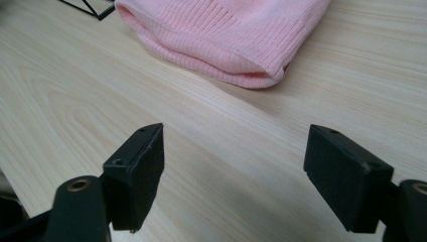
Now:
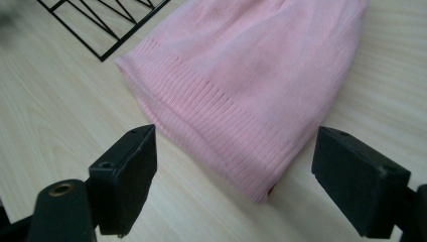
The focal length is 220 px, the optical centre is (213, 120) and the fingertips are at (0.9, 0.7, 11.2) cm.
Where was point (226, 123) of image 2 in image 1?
[232, 32]
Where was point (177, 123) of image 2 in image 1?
[183, 40]
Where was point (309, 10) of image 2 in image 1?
out of view
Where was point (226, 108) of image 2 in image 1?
[231, 23]
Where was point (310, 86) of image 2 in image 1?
out of view
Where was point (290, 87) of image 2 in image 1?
out of view
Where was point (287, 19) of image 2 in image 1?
out of view
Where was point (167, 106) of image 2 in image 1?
[172, 28]
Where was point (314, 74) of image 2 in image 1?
out of view
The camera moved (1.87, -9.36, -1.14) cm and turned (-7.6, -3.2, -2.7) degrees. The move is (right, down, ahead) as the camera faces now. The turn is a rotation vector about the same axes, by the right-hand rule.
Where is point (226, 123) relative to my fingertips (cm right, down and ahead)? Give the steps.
Match in image 1: (232, 32)
Lens distortion: small
Corrected for the turn = (232, 32) rotated by (7.6, 3.2, 2.7) degrees = (251, -3)
Parallax in y = -3 - 123 = -126 px
Pixels from centre = -3 - 120 = -123 px
Depth = (focal length * move down - pixels from centre * move ahead) / parallax = (220 * (-9.36) - (-123) * (-1.14)) / (-126) = (-2059.2 - 140.22) / (-126) = -2199.42 / (-126) = 17.5 cm
Right of the camera = (x - centre x) * depth / focal length = (226 - 213) * 17.5 / 220 = 1.0 cm
Down from the camera = (y - centre y) * depth / focal length = (123 - 120) * 17.5 / 220 = 0.2 cm
From the fingertips = (right, down, depth) - fingertips = (1.0, 0.2, 17.5) - (0.9, 0.7, 11.2) = (0.1, -0.5, 6.3) cm
If I closed now, would that point be between the fingertips? no
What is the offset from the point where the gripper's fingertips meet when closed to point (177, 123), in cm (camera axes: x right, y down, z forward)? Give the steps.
Match in image 1: (183, 40)
Lens distortion: small
Corrected for the turn = (183, 40) rotated by (7.6, 3.2, 2.7) degrees = (199, 5)
Parallax in y = 5 - 123 = -118 px
Pixels from centre = 5 - 120 = -115 px
Depth = (focal length * move down - pixels from centre * move ahead) / parallax = (220 * (-9.36) - (-115) * (-1.14)) / (-118) = (-2059.2 - 131.1) / (-118) = -2190.3 / (-118) = 18.6 cm
Right of the camera = (x - centre x) * depth / focal length = (177 - 213) * 18.6 / 220 = -3.0 cm
Down from the camera = (y - centre y) * depth / focal length = (123 - 120) * 18.6 / 220 = 0.3 cm
From the fingertips = (right, down, depth) - fingertips = (-3.0, 0.3, 18.6) - (0.9, 0.7, 11.2) = (-3.9, -0.4, 7.4) cm
If I closed now, would that point be between the fingertips? no
